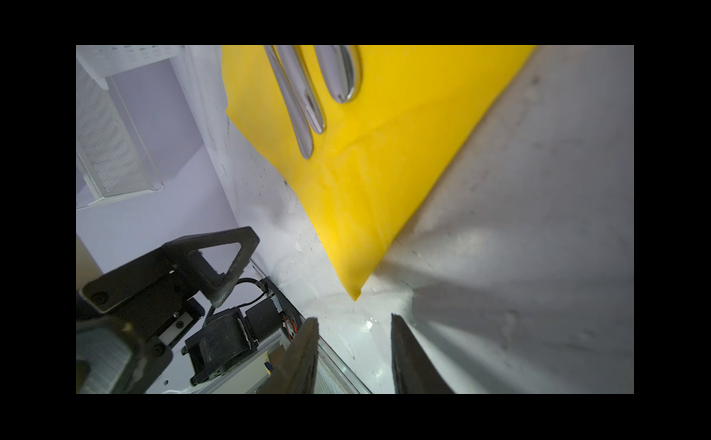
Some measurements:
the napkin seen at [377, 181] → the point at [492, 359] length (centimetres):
7.1
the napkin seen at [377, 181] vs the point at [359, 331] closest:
napkin seen at [377, 181]
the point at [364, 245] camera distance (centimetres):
9.1
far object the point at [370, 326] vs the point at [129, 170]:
point at [129, 170]
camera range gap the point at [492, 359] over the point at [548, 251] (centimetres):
2.2
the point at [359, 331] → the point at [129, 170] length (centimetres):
54.9
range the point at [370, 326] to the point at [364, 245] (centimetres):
7.2
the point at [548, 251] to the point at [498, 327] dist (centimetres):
3.0
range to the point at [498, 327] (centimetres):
6.3
